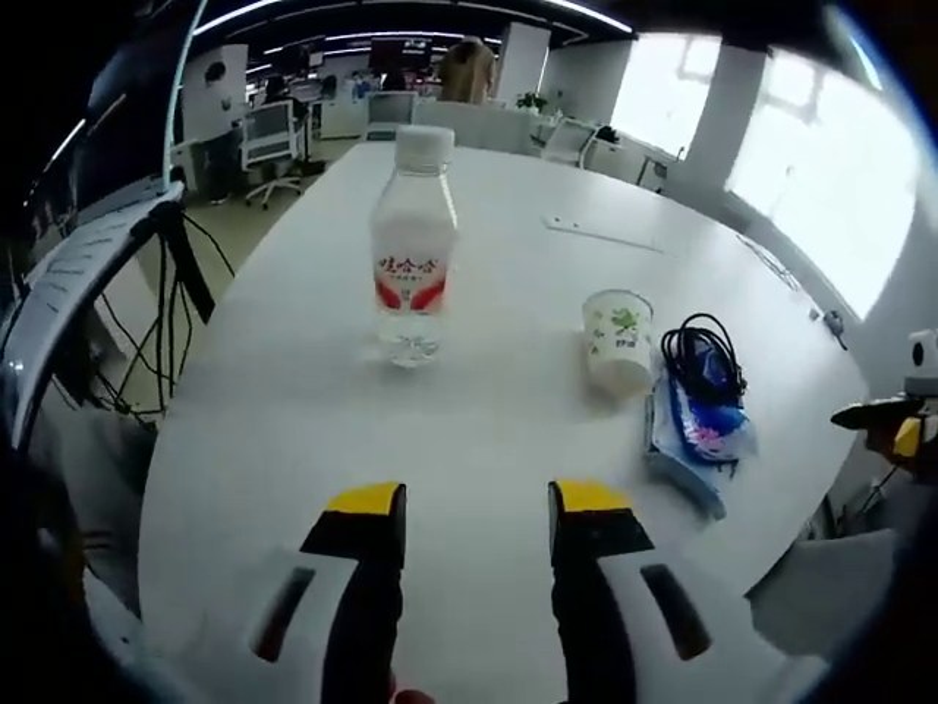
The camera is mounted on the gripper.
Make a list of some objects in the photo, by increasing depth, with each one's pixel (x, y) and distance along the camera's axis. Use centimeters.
1. clear plastic bottle: [414, 225]; 15.9 cm
2. blue tissue pack: [698, 448]; 20.8 cm
3. paper cup: [617, 323]; 24.5 cm
4. coiled black cable: [680, 346]; 27.3 cm
5. white office chair: [466, 120]; 90.4 cm
6. white office chair: [270, 135]; 166.2 cm
7. white office chair: [386, 110]; 194.7 cm
8. white office chair: [570, 140]; 205.1 cm
9. green potted plant: [532, 101]; 258.9 cm

